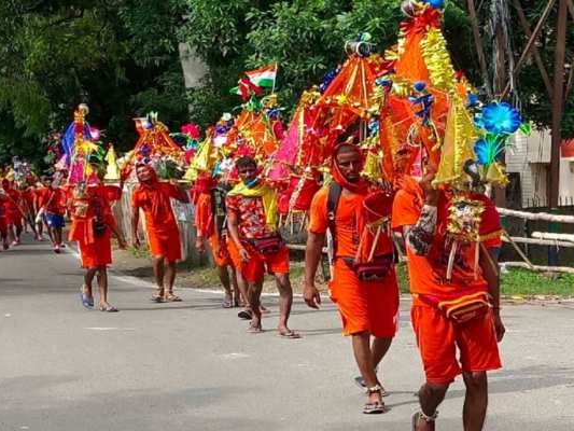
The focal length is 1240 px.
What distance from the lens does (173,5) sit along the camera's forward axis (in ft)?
69.5

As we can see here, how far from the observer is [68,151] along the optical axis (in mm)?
15087

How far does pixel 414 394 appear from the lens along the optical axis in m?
8.39

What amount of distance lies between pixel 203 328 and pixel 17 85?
14.2 metres

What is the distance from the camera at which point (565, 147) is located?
32274 mm

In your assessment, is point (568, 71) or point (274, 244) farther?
point (568, 71)

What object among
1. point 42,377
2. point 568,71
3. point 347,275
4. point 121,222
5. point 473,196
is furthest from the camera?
point 121,222

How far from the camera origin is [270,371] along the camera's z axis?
954cm

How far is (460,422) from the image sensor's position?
740 centimetres

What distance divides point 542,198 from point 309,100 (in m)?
25.7

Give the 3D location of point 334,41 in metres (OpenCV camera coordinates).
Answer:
(0.65, -2.37, 16.88)

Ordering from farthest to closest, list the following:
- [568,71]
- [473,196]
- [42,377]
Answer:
[568,71] > [42,377] > [473,196]

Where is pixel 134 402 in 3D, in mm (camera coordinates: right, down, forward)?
(-1035, 1265, 8399)

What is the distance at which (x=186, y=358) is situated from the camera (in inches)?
408

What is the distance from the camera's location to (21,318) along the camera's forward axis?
13582 millimetres

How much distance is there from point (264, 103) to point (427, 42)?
23.7 ft

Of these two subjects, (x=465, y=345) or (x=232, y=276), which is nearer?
(x=465, y=345)

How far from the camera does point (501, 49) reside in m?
16.8

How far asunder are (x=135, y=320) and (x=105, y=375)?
376 cm

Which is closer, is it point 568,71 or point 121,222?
point 568,71

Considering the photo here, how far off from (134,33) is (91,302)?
959 cm

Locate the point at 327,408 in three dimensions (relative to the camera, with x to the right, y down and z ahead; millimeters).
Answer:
(264, 1246, 7978)

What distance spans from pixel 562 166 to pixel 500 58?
18.8 meters
